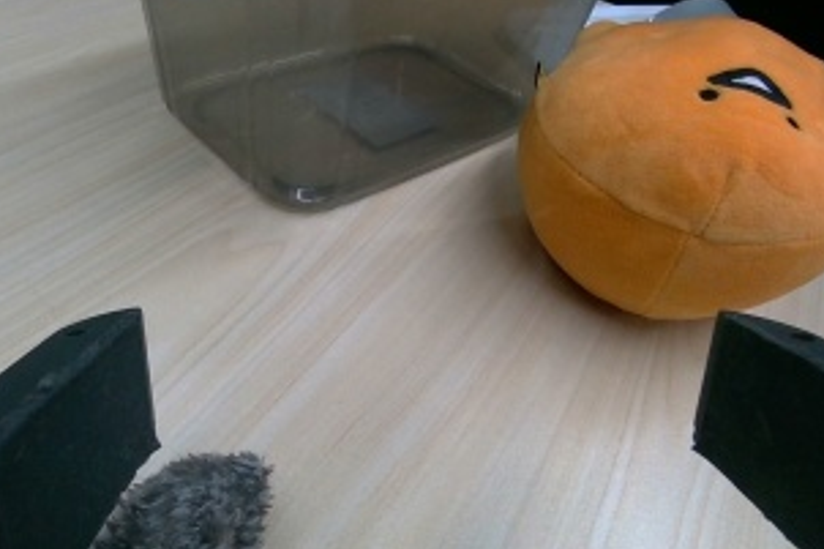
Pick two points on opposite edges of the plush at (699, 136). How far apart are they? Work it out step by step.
Real size: about 10.8 cm
Opposite edges: (699, 17), (699, 315)
Size in pixels = 315 - 17 = 298 px
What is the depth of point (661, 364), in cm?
23.1
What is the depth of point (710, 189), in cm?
18.1
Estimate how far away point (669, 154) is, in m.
0.18
